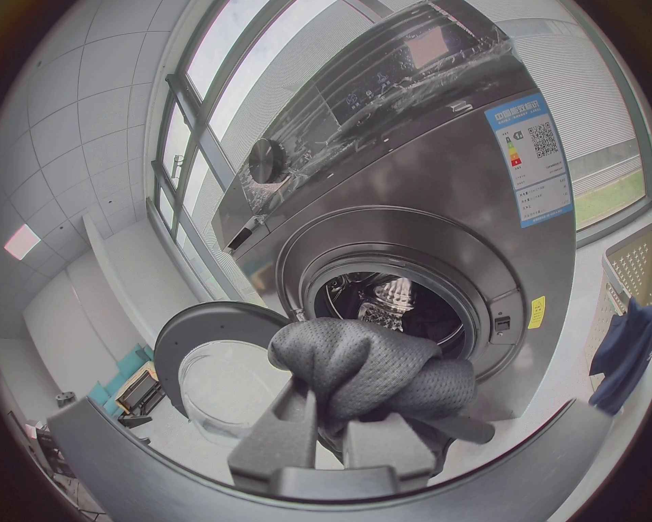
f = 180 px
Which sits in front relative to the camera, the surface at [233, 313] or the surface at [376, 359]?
surface at [376, 359]
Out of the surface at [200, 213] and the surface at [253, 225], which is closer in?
surface at [253, 225]
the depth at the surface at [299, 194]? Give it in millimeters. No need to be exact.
214
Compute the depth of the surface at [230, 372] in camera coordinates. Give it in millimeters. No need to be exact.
322
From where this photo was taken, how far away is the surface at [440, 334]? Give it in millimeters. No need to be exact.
353
